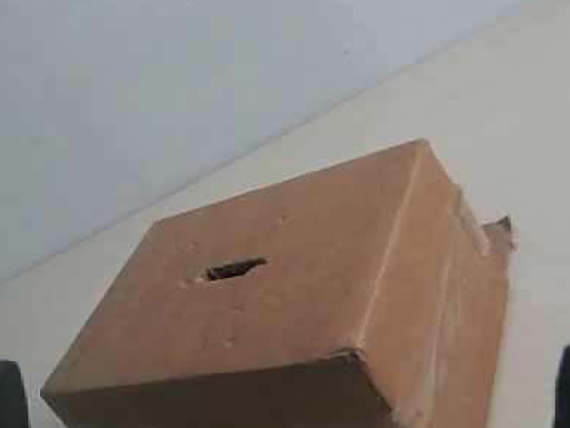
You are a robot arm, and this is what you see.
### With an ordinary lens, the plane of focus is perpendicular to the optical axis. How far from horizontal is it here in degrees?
about 64 deg

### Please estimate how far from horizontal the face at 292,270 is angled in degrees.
about 1 deg

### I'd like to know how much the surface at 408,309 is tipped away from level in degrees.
about 89 deg

